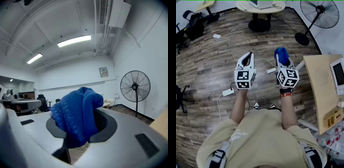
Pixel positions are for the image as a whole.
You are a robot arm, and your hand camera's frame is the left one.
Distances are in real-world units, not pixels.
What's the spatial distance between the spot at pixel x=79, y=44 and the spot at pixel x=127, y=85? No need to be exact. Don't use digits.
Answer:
Two hundred sixty-five centimetres
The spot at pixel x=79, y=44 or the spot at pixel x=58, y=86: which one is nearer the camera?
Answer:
The spot at pixel x=79, y=44
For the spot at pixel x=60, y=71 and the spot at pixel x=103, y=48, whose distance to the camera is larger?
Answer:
The spot at pixel x=60, y=71
